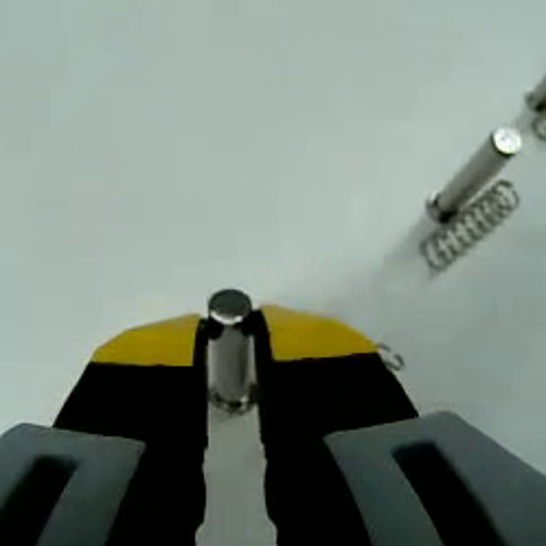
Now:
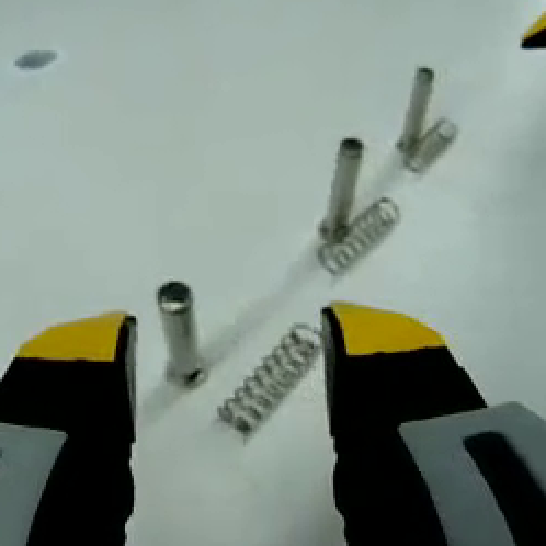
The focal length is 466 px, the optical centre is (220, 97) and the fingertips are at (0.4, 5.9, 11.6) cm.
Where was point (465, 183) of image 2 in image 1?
out of view
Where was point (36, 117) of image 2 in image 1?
out of view
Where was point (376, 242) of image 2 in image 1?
[486, 233]
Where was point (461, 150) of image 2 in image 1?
out of view
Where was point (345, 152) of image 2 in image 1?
[497, 147]
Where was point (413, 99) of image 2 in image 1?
out of view
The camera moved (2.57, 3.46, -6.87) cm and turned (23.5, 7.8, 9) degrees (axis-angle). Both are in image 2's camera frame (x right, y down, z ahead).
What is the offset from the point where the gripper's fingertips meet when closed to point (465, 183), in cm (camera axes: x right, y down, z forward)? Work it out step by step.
Same point in image 1: out of view, so can't triangulate
Depth: about 26.0 cm
Right of the camera: about 15.4 cm
Down from the camera: about 5.3 cm
From the fingertips = (right, down, depth) - fingertips = (15.4, 5.3, 26.0) - (0.4, 5.9, 11.6) = (15.0, -0.6, 14.4) cm
Between the fingers? no
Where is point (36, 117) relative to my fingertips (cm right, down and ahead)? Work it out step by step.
Same point in image 1: out of view, so can't triangulate
Depth: about 33.4 cm
Right of the camera: about -14.0 cm
Down from the camera: about 1.5 cm
From the fingertips = (right, down, depth) - fingertips = (-14.0, 1.5, 33.4) - (0.4, 5.9, 11.6) = (-14.4, -4.4, 21.8) cm
Between the fingers? no
